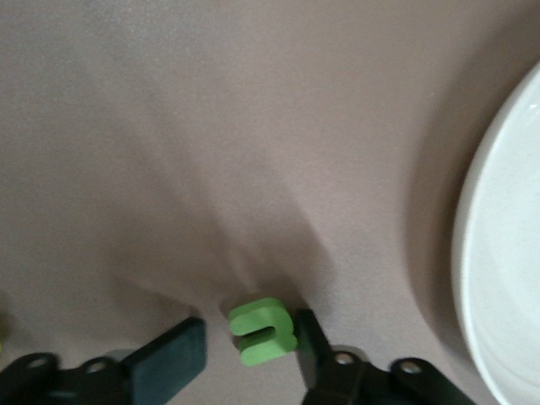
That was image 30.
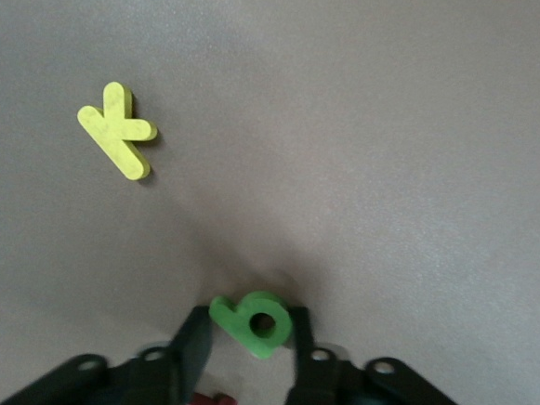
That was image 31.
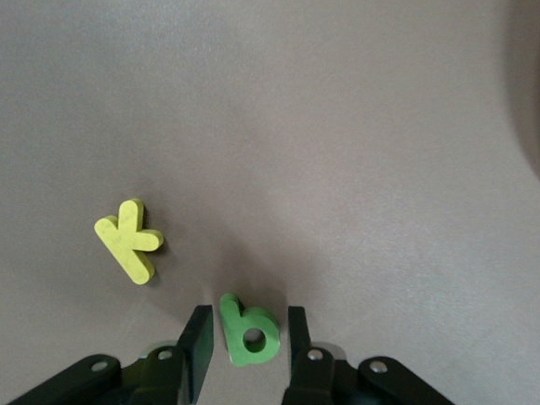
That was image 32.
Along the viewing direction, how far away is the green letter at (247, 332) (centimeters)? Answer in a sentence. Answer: Looking through the camera, the green letter at (247, 332) is about 16.4 cm away.
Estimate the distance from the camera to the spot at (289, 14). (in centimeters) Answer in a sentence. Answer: In camera coordinates, the spot at (289, 14) has a depth of 15.1 cm.
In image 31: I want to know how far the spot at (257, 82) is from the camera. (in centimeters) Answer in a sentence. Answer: The camera depth at the spot at (257, 82) is 14.0 cm.
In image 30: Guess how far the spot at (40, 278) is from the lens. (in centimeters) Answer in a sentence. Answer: The spot at (40, 278) is at a depth of 13.0 cm.
